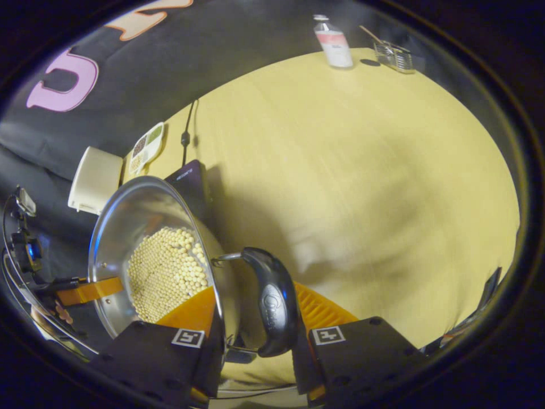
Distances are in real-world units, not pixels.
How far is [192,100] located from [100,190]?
1.478ft

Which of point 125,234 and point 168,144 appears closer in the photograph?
point 125,234

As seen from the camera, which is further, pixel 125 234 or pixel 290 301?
pixel 125 234

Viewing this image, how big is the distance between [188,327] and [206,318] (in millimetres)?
14

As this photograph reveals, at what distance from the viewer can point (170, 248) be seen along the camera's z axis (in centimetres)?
21.9

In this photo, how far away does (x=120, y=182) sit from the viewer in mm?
473

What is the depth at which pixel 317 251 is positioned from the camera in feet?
0.739

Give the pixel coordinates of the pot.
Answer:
(128,218)

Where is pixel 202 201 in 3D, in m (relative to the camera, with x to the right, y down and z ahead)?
(-0.098, -0.004, 0.244)

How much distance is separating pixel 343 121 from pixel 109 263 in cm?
49.8

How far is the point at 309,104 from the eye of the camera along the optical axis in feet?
1.002

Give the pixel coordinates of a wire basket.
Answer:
(394, 54)

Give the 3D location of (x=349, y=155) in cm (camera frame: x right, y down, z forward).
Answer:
(11.8, -8.4, 25.0)

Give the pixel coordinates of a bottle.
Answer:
[334, 42]

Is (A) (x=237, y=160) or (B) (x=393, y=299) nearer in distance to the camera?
(B) (x=393, y=299)

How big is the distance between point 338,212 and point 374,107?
0.803 ft

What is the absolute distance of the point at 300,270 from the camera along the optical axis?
223mm

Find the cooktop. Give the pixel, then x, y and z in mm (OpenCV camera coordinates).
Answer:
(193, 182), at (-121, -40, 261)

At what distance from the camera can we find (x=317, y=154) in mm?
268

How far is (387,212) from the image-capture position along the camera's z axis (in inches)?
8.25

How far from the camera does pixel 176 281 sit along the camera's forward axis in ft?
0.646
